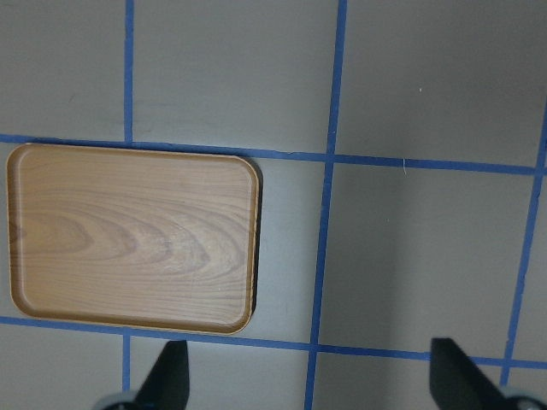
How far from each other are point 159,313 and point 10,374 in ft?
0.76

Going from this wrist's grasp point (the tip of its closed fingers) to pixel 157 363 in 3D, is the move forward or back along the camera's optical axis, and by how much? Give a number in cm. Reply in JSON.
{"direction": "back", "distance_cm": 3.1}

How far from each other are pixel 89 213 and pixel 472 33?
49.9 cm

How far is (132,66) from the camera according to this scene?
0.47 m

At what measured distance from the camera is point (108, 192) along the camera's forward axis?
0.49 m

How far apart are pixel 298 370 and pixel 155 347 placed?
0.19m

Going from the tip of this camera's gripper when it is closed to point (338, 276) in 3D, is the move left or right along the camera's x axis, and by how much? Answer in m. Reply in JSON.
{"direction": "right", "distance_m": 0.063}

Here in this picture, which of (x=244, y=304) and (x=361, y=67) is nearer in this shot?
(x=361, y=67)

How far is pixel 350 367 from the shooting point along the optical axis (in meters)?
0.51

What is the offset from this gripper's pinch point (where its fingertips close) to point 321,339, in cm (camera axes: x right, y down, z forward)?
(4.5, 11.4, 34.3)

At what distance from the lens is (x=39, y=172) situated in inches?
19.22

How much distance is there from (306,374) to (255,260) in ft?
0.54

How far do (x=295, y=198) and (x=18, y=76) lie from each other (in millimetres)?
365

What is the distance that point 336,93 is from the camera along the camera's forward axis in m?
0.46

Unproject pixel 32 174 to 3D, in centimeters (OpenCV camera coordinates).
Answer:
(-30.3, -3.7, 48.9)

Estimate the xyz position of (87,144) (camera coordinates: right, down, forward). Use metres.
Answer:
(-0.232, -0.073, 0.483)

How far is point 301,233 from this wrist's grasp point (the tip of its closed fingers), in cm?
32.5

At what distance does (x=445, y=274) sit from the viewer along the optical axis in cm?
48.3

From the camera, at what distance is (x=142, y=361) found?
52.0 centimetres

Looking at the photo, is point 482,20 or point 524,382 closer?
point 482,20

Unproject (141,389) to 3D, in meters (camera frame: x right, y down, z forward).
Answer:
(-0.040, 0.054, 0.115)

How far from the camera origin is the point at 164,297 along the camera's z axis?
1.651 ft

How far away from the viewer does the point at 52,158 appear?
0.48m

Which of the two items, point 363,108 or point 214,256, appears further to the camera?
point 214,256

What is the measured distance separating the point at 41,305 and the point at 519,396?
62.7cm
